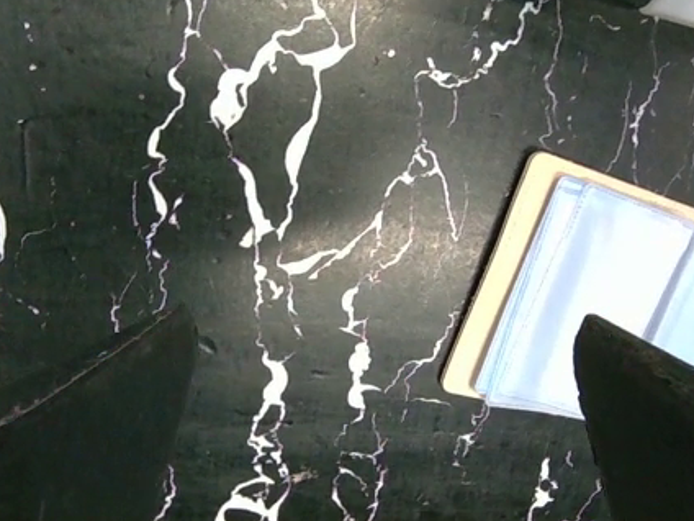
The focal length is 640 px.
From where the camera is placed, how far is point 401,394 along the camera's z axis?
26.4 cm

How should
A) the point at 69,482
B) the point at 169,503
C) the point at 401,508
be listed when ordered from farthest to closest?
the point at 401,508
the point at 169,503
the point at 69,482

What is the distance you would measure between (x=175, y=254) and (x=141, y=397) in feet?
0.378

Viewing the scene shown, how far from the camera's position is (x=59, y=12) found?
20.2cm

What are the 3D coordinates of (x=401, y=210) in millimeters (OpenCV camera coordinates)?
(21, -19, 241)

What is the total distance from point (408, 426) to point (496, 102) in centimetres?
13.6

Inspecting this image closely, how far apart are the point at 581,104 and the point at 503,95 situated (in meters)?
0.033

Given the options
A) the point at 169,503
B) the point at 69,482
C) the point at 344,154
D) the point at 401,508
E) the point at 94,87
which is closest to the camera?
the point at 69,482

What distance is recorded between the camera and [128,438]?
0.116 metres

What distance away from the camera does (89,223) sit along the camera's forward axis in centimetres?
22.3

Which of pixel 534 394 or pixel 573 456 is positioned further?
pixel 573 456

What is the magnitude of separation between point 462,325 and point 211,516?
128mm

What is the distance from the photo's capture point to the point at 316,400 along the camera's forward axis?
25.8 centimetres

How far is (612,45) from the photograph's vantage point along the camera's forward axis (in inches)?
9.27

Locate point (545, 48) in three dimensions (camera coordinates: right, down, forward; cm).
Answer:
(7.4, -7.9, 23.1)

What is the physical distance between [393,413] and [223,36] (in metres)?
0.159

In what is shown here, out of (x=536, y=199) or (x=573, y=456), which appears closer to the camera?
(x=536, y=199)

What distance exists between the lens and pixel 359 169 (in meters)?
0.233

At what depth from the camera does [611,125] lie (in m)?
0.245

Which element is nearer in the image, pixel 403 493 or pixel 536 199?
pixel 536 199

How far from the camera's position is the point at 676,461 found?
3.64 inches

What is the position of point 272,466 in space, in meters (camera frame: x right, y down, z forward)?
(-0.030, 0.083, 0.264)

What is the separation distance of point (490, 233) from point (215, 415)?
12.8 centimetres
